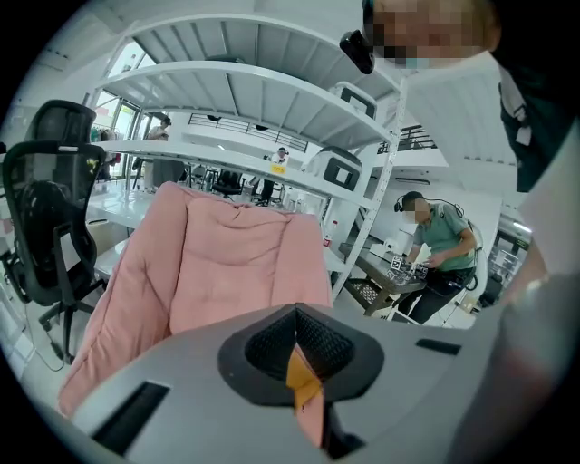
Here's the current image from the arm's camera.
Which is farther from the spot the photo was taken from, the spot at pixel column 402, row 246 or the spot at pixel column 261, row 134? spot at pixel column 261, row 134
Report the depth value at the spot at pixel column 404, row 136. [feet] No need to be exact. 9
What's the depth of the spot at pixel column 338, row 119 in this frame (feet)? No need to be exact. 2
